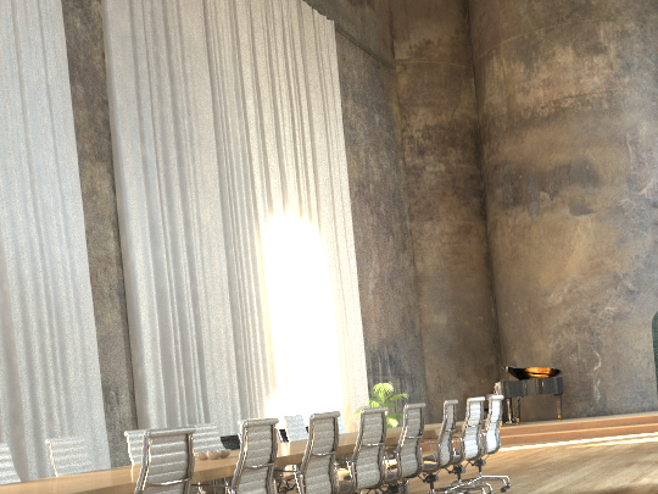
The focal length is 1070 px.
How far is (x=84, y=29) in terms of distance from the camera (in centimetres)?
1490

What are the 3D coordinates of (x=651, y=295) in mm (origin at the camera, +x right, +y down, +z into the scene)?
(7099, 1014, 23279)

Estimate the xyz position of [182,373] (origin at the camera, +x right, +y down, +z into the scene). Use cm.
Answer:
(-205, 177, 1517)

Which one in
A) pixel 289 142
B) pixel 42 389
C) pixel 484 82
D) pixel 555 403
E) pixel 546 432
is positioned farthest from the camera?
pixel 484 82

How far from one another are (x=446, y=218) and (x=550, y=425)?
637 cm

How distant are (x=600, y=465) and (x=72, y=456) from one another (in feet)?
25.3

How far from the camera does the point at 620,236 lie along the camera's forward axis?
923 inches

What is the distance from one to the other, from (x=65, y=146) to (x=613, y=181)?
13.6 m

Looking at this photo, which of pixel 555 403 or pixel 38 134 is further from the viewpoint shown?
pixel 555 403

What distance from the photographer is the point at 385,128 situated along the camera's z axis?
24892mm

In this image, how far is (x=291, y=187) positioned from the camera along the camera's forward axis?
19494mm

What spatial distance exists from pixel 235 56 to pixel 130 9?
2811 millimetres

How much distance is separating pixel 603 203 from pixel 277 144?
26.8ft

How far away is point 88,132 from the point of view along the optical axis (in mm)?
14565

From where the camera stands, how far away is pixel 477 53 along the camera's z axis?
26.3m

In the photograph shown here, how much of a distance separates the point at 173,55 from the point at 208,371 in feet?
14.9

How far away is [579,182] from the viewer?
2380 centimetres

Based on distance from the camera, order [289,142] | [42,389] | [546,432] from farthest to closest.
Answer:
[546,432], [289,142], [42,389]

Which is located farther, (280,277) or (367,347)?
(367,347)

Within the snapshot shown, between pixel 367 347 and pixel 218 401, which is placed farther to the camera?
pixel 367 347

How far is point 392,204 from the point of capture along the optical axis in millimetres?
24642

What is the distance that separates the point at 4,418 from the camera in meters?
12.0

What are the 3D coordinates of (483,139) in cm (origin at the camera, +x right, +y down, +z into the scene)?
(370, -254, 2621)
